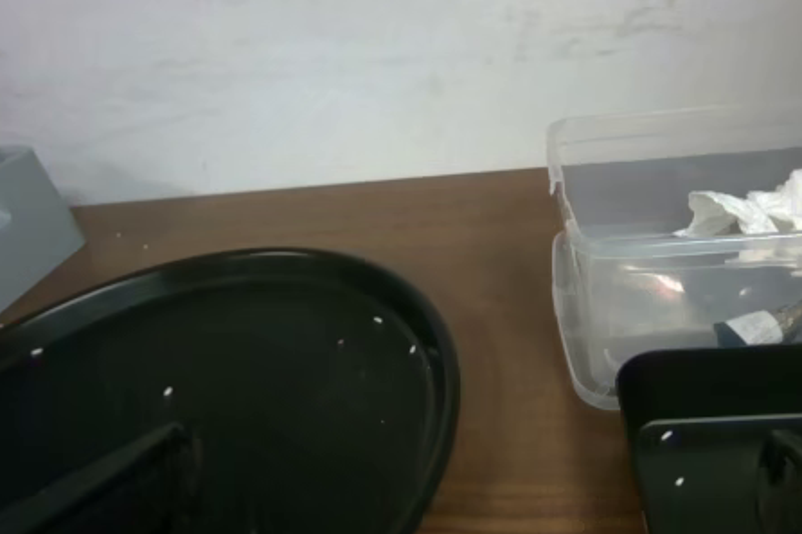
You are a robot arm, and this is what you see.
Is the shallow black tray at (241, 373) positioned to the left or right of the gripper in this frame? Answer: The shallow black tray at (241, 373)? left.
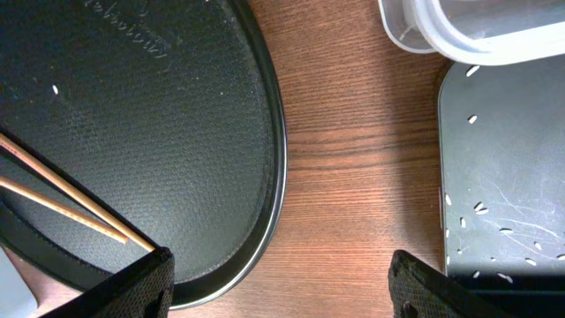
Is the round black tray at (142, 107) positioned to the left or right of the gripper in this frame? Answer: The round black tray at (142, 107)? left.
